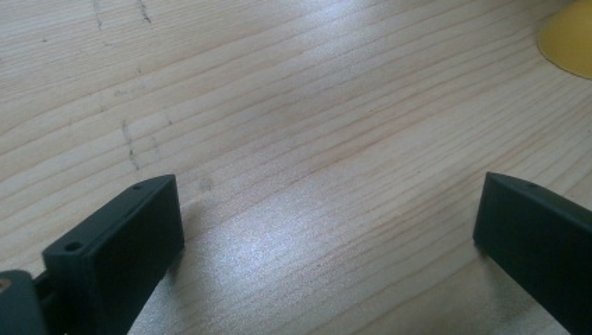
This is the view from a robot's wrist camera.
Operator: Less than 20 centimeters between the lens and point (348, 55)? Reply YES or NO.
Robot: YES
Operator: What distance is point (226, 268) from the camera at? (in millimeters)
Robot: Close to 97 millimeters.
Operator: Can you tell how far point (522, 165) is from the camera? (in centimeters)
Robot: It's about 11.2 centimeters away.
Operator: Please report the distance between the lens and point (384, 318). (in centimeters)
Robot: I'd say 9.0 centimeters.
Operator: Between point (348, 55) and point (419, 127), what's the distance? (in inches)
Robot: Close to 1.8 inches.
